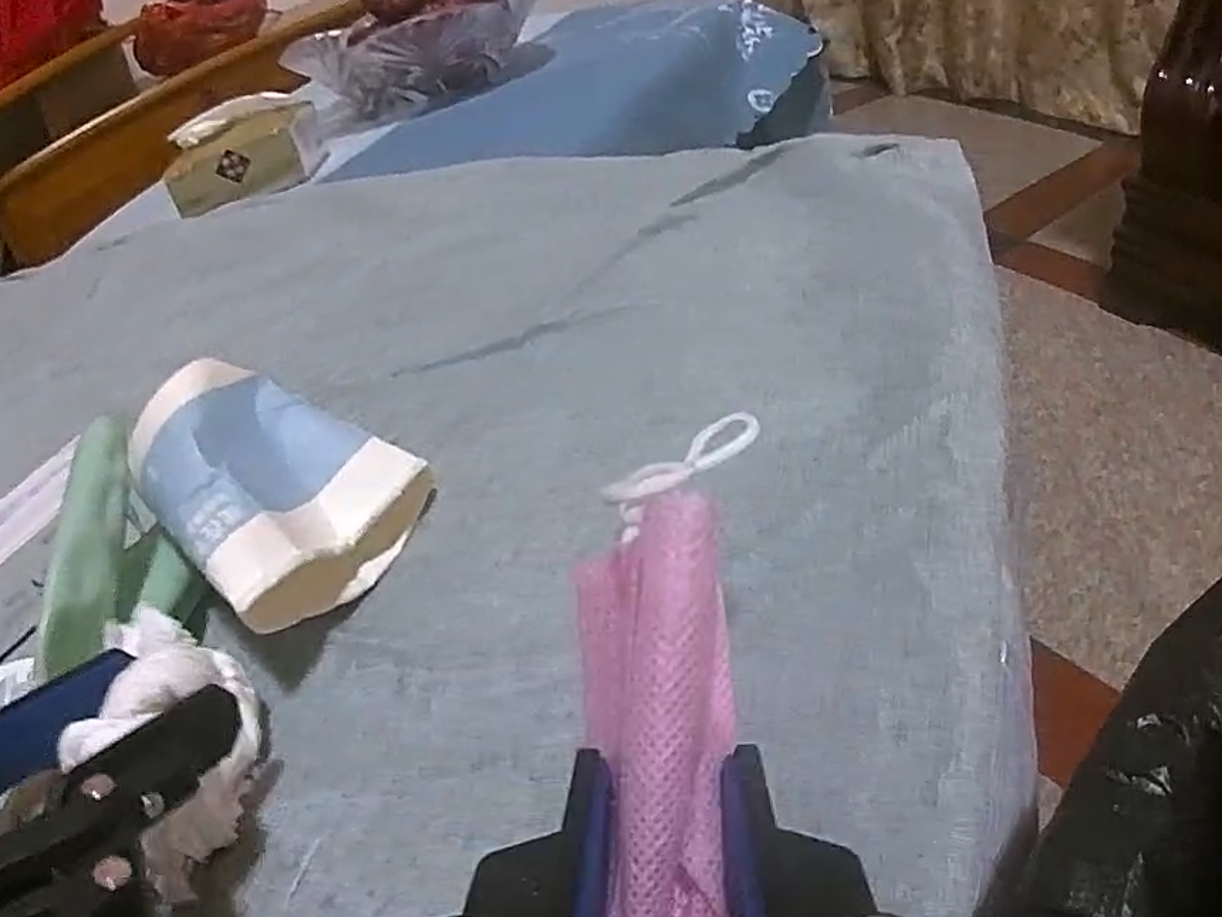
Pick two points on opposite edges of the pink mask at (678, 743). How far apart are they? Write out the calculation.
Actual span ≈ 2.4 cm
Endpoints: (584, 740), (733, 746)
Span in the image = √((733 − 584)² + (746 − 740)²) = 149 px
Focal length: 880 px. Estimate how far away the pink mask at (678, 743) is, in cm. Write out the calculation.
Distance = focal length × actual span / span in the image = 880 × 2.4 / 149 = 14.2 cm
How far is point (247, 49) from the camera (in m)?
1.140
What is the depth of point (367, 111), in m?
0.692
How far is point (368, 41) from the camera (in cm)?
60.7
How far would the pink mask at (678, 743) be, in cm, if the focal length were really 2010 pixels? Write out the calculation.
Distance = focal length × actual span / span in the image = 2010 × 2.4 / 149 = 32.4 cm
